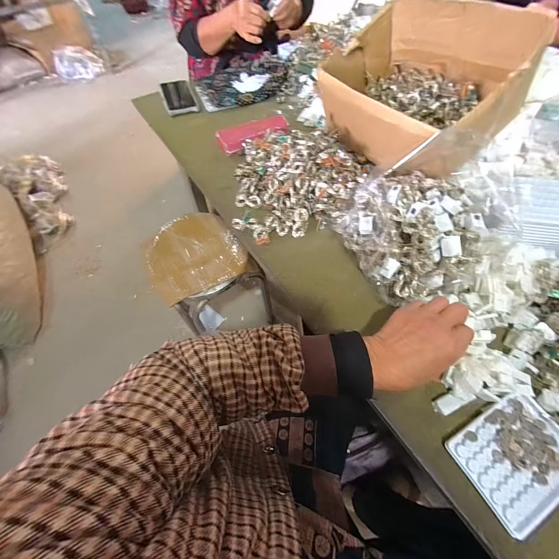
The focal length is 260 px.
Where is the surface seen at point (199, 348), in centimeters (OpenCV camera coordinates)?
(-8.3, 7.2, 27.6)

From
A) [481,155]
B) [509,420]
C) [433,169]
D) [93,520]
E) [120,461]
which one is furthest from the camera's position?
[481,155]

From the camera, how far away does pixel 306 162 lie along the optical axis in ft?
1.648

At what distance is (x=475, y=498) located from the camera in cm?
29.0

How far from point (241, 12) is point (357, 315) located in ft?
3.006

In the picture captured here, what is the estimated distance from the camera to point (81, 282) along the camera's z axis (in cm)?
122.5

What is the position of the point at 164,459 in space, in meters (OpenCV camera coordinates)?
(-0.082, 0.129, 0.190)

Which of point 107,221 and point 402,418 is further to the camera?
point 107,221

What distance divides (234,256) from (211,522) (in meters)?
0.619

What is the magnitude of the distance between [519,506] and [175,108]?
0.951m

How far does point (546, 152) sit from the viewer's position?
0.444m

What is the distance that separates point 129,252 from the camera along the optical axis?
1361mm

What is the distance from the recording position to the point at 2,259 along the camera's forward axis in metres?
1.027

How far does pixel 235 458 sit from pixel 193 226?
0.637 meters

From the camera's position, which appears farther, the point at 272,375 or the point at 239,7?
the point at 239,7

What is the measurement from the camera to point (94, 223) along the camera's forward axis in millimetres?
1322

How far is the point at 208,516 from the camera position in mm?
192

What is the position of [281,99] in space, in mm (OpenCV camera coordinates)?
(6, -493, 723)

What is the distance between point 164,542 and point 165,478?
4.4 cm

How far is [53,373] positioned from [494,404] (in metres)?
1.473

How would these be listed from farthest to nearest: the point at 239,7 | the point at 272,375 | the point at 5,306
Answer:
the point at 5,306, the point at 239,7, the point at 272,375

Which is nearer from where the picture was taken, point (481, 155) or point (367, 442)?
point (481, 155)

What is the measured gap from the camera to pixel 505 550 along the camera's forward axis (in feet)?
0.881
